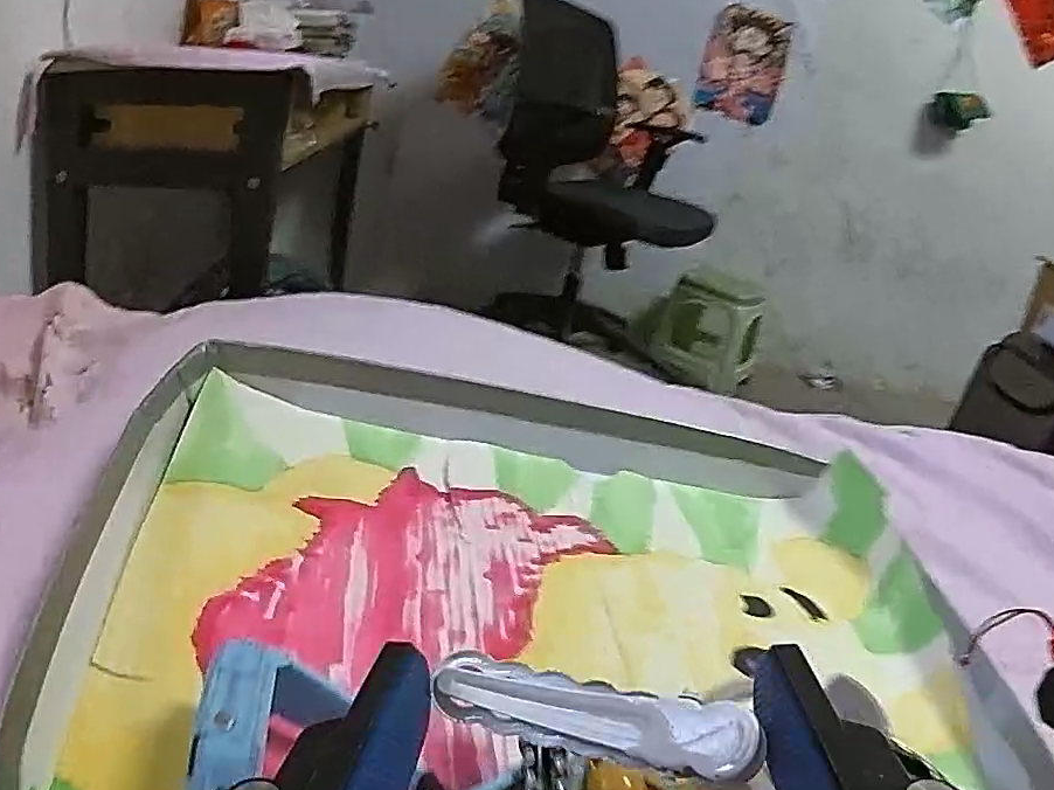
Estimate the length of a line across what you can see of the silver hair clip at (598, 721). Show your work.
Physical size ≈ 1.2 cm
Endpoints: (593, 759), (605, 683)
Size in the image = √((605 − 593)² + (759 − 683)²) = 77 px
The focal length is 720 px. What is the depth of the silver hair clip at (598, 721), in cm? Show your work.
Distance = focal length × physical size / size in the image = 720 × 1.2 / 77 = 11.2 cm
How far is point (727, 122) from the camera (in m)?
1.969
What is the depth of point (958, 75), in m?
1.953
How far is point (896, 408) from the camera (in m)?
2.499
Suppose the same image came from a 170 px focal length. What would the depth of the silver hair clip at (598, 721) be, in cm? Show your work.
Distance = focal length × physical size / size in the image = 170 × 1.2 / 77 = 2.6 cm
